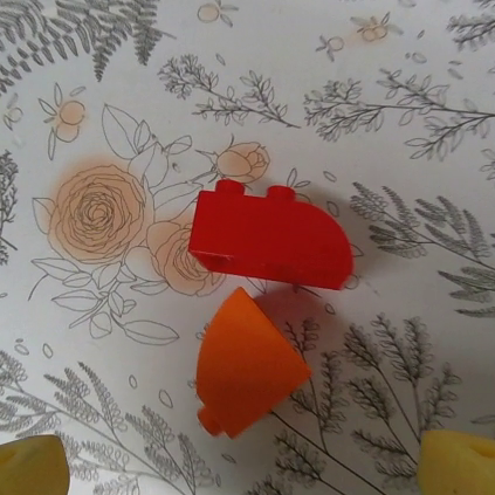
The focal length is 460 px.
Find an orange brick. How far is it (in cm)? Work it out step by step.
Position in the image: (249, 364)
Endpoints: (198, 395), (278, 329)
Size in the image = √((278 - 198)² + (395 - 329)²) = 104 px
Physical size ≈ 2.9 cm
Depth = focal length × physical size / size in the image = 460 × 2.9 / 104 = 12.8 cm
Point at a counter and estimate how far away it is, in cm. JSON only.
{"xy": [468, 141], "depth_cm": 15.9}
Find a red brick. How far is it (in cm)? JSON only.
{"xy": [269, 239], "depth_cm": 13.0}
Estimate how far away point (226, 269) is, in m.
0.16
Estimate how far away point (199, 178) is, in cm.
16.9
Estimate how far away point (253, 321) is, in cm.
12.7
